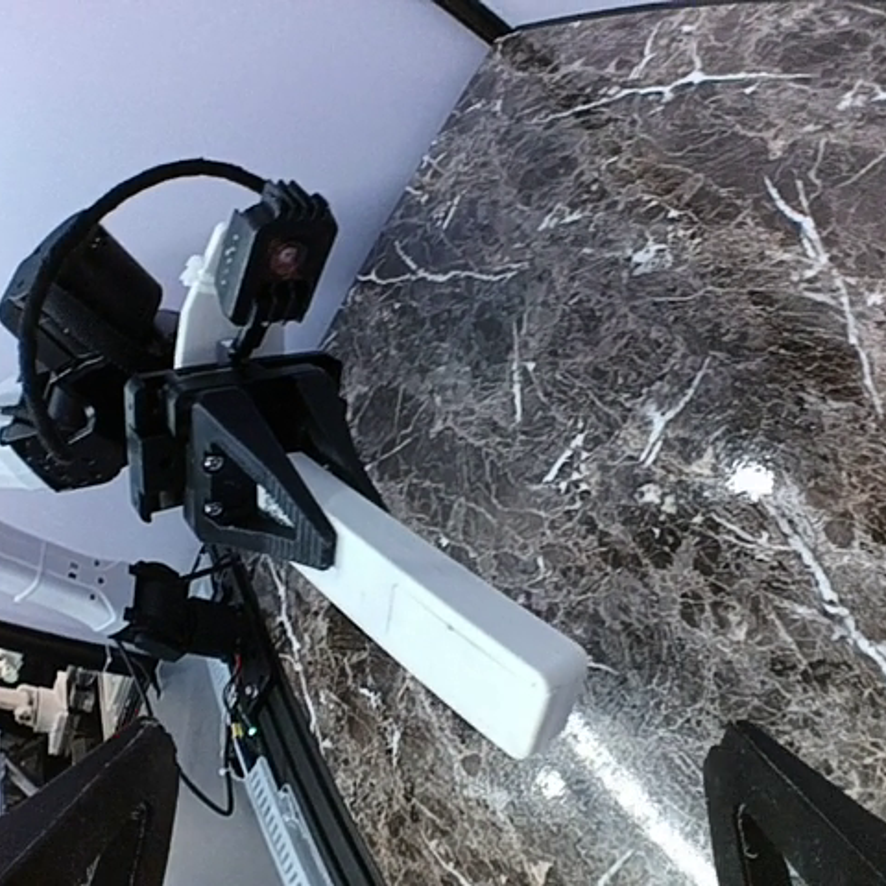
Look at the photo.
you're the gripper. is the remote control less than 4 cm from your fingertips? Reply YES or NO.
NO
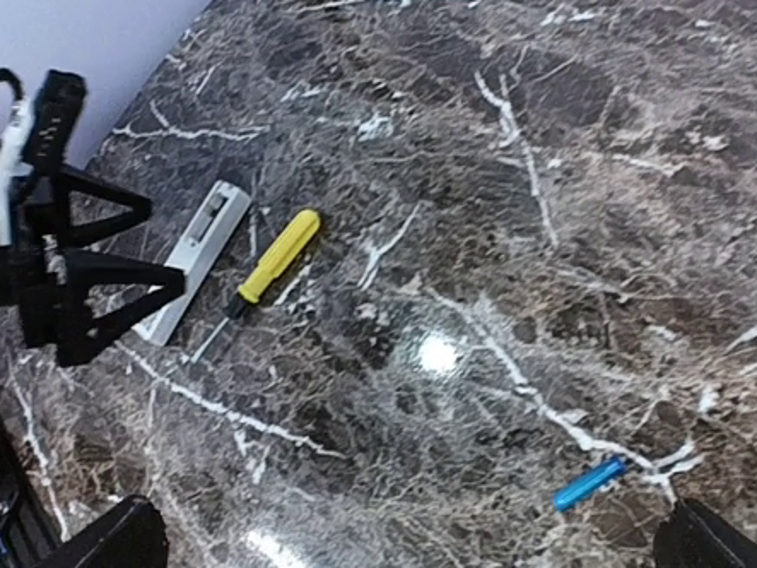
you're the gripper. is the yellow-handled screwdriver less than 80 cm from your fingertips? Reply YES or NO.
YES
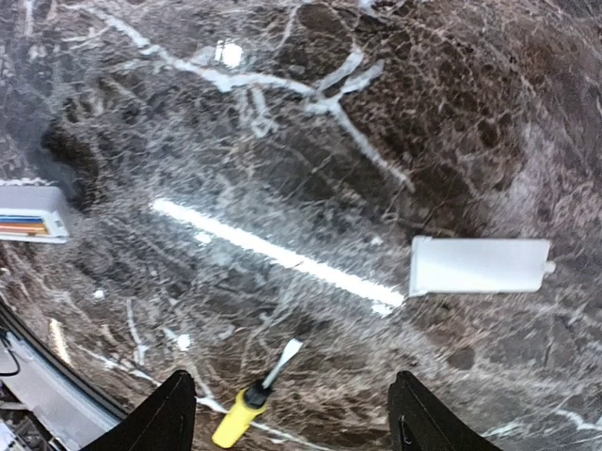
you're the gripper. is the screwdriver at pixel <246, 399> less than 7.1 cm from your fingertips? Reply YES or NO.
NO
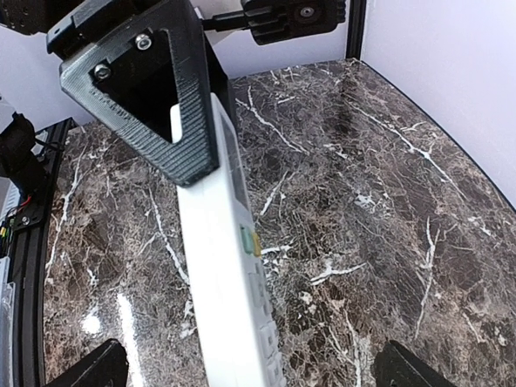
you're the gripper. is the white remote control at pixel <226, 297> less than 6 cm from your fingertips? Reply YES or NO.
YES
